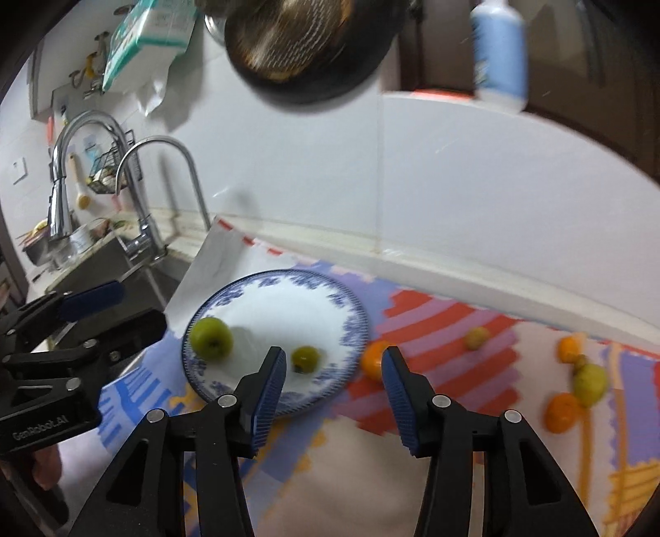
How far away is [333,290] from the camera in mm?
330

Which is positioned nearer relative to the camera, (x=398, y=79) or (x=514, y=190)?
(x=514, y=190)

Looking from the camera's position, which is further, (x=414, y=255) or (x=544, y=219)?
(x=414, y=255)

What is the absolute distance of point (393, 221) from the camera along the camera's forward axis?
11.96 inches

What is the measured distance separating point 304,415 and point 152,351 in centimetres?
24.6

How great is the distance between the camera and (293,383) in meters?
0.230

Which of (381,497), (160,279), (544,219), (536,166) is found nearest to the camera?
(381,497)

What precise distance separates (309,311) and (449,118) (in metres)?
0.273

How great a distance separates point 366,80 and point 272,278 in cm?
28.6

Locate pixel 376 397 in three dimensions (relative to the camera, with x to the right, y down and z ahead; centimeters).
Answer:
(4.0, 10.7, 22.2)

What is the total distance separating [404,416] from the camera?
78mm

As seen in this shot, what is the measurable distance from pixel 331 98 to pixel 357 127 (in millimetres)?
47

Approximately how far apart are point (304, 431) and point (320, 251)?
24.5cm

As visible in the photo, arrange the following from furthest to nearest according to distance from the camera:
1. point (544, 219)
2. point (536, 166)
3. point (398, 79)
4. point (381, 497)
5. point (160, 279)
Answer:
point (160, 279) → point (398, 79) → point (544, 219) → point (536, 166) → point (381, 497)

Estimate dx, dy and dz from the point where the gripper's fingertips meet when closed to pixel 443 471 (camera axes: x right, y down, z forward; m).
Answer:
(0.025, 0.009, -0.084)

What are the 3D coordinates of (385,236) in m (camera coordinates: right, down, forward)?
(0.067, -0.062, 0.322)

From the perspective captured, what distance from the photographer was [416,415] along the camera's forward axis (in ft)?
0.228

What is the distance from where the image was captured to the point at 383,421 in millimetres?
201

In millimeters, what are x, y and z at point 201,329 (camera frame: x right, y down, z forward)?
(-137, 47, 237)

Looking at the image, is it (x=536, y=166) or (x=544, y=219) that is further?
(x=544, y=219)

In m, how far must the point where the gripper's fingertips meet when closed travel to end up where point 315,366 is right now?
0.116

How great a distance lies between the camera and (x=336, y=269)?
0.360m

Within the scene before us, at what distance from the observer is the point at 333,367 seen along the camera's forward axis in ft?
0.789

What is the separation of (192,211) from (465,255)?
54.0 cm

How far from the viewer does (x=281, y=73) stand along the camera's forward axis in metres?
0.202

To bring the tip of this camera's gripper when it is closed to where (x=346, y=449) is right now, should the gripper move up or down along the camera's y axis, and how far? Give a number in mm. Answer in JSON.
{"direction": "down", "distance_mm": 103}

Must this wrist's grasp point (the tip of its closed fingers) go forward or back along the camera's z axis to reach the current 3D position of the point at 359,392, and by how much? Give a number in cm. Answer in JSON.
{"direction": "forward", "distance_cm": 9.8}
